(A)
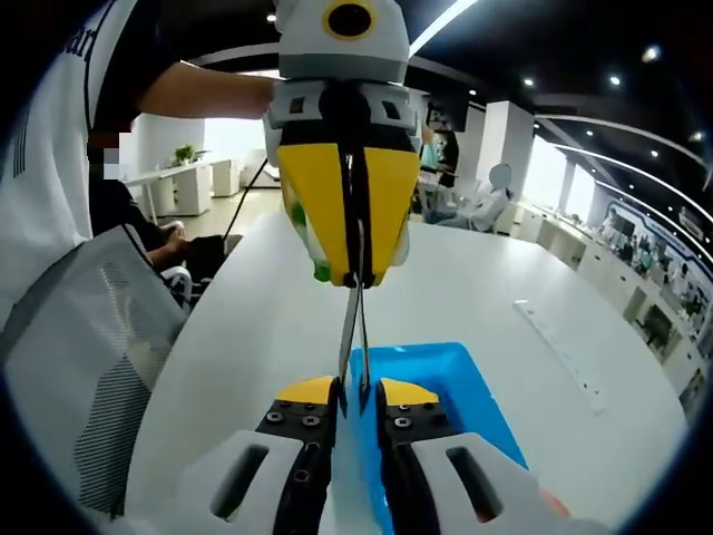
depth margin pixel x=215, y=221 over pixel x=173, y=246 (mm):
1868
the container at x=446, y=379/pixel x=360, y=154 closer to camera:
pixel x=360, y=154
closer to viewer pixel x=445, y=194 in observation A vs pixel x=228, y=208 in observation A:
pixel x=445, y=194 in observation A
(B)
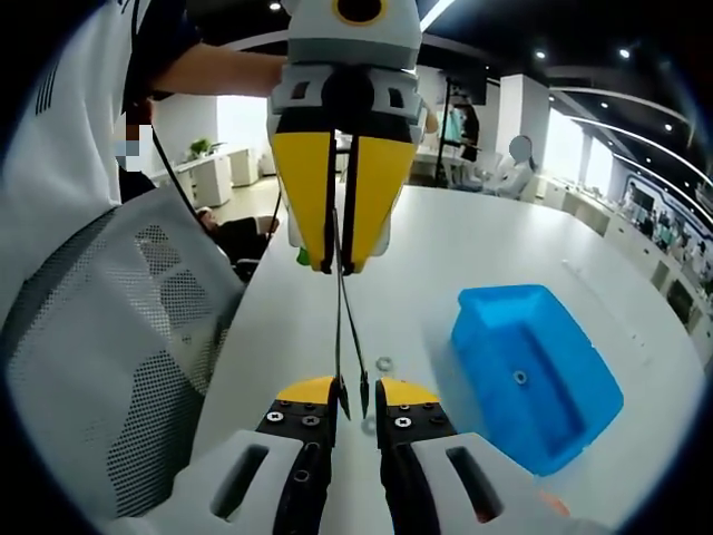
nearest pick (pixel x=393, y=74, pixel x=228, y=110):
pixel x=393, y=74
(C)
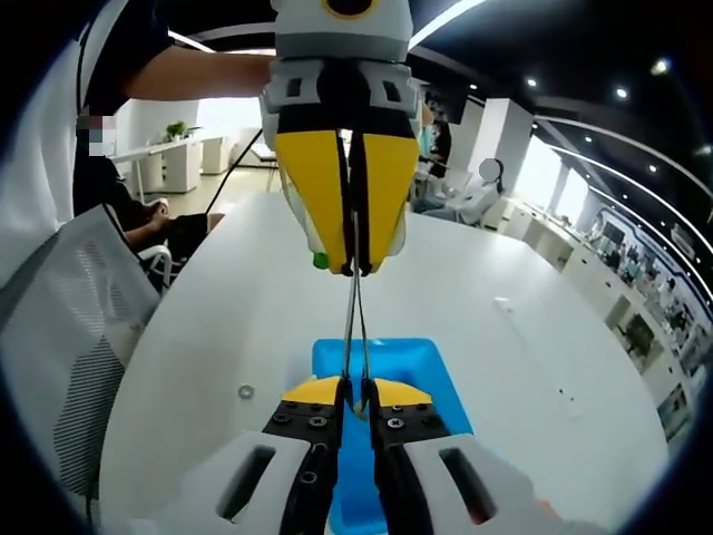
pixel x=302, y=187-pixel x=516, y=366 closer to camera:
pixel x=302, y=187
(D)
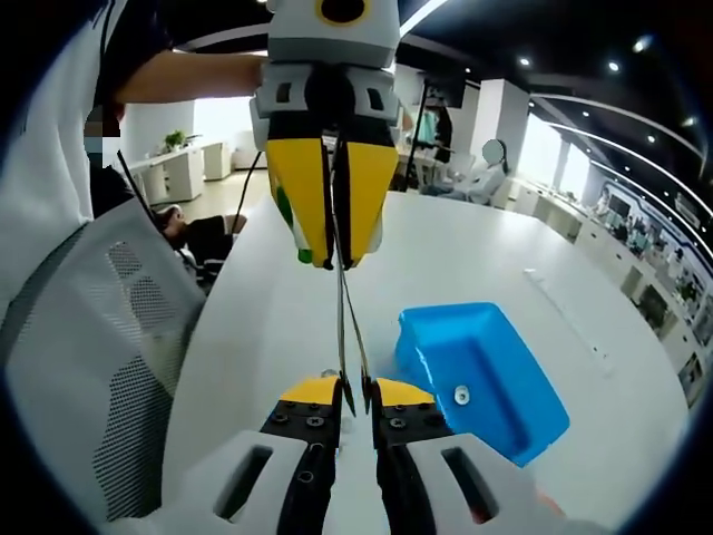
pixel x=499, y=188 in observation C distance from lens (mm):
1803
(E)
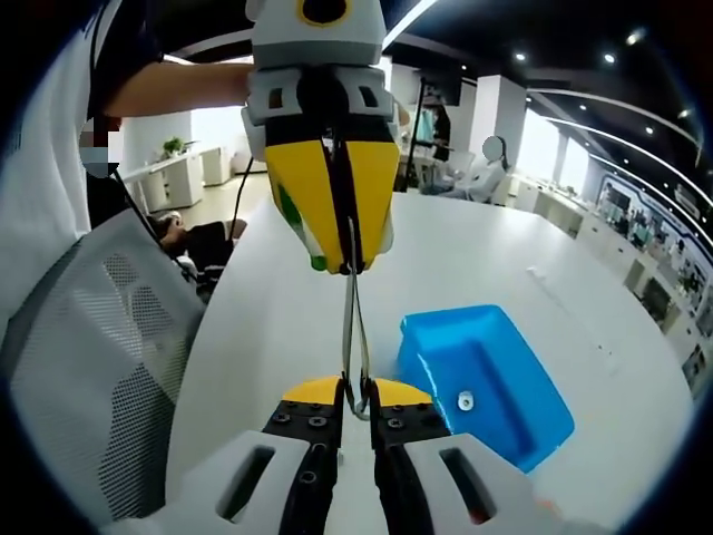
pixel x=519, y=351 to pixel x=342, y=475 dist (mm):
196
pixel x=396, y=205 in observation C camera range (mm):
80
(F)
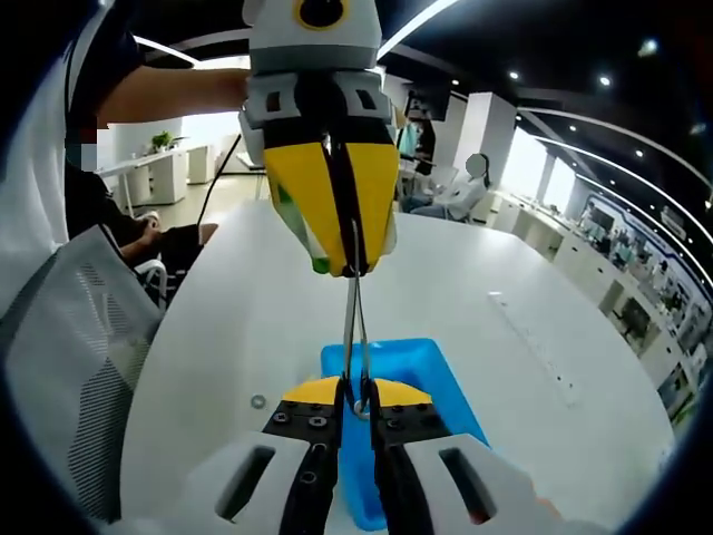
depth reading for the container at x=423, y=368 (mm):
239
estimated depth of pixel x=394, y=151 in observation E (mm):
93
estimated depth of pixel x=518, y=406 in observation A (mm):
203
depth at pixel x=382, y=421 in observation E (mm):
71
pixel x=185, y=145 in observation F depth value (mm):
2721
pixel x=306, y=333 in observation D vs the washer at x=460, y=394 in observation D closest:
washer at x=460, y=394 in observation D
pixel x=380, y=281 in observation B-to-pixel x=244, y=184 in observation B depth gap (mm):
3277
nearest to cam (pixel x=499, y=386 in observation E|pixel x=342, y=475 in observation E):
pixel x=342, y=475 in observation E
